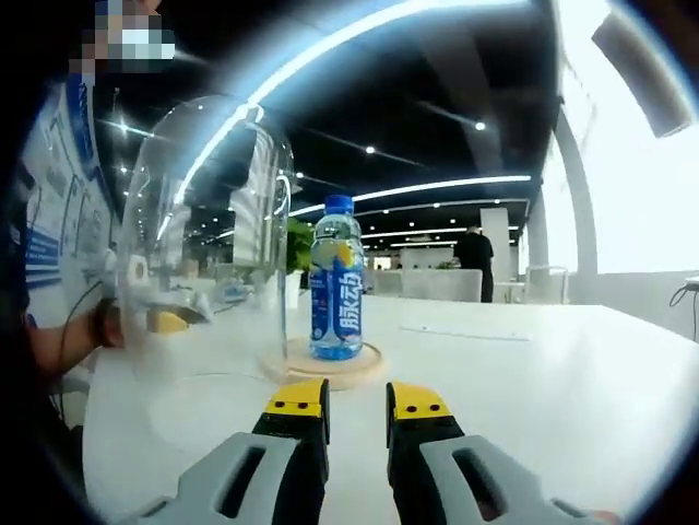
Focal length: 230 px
| farther from camera (the spot at column 465, row 288 vs the spot at column 275, row 444) | the spot at column 465, row 288 |
| distance camera to the spot at column 368, row 85 | 199 centimetres |
| real distance the spot at column 414, row 276 to the spot at column 465, row 288 | 30 centimetres |
| the spot at column 221, row 442 depth | 11 centimetres |
| camera-nearest of the spot at column 308, row 144 and the spot at column 365, row 373 | the spot at column 365, row 373 |
| the spot at column 414, row 276 distance from lens | 127 centimetres |
